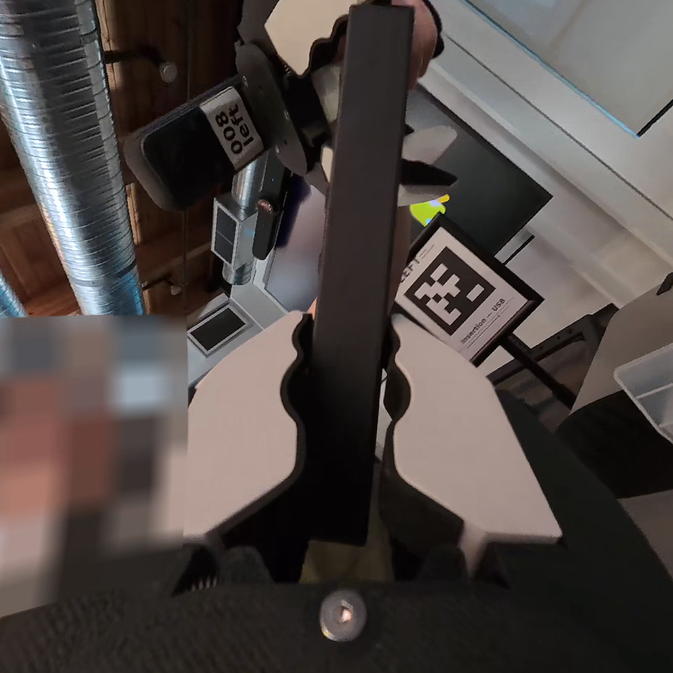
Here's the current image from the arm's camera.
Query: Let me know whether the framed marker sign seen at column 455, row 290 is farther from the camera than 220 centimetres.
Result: no
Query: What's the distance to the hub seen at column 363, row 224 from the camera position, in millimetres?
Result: That's 116 millimetres.
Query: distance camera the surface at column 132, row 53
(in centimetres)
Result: 261.5 centimetres or so.
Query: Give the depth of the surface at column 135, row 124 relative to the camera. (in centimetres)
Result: Its depth is about 296.6 centimetres.
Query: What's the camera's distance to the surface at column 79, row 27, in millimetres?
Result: 1674 millimetres from the camera.
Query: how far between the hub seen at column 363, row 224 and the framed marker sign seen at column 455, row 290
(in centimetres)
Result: Approximately 85.1 centimetres.
